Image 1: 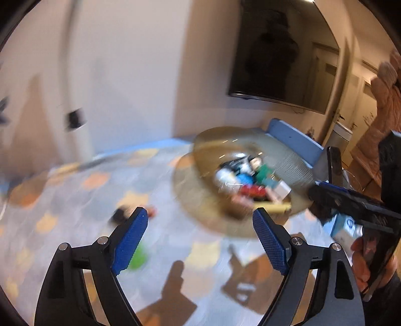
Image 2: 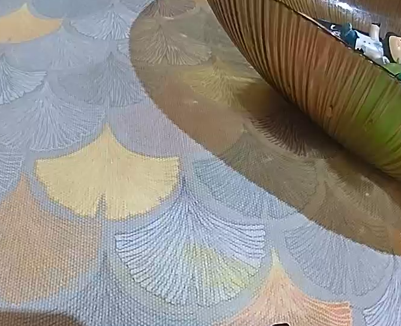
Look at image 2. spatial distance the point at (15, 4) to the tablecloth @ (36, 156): 15 centimetres
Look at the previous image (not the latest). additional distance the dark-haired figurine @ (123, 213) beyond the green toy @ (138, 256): 5 centimetres
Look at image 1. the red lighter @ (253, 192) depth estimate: 27 centimetres
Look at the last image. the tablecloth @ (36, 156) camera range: 14 centimetres
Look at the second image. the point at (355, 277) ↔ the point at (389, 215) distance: 4 centimetres
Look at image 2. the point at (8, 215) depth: 12 centimetres
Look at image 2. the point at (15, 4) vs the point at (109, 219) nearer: the point at (109, 219)
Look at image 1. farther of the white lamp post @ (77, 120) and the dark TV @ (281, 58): the dark TV
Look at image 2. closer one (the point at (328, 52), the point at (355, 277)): the point at (328, 52)
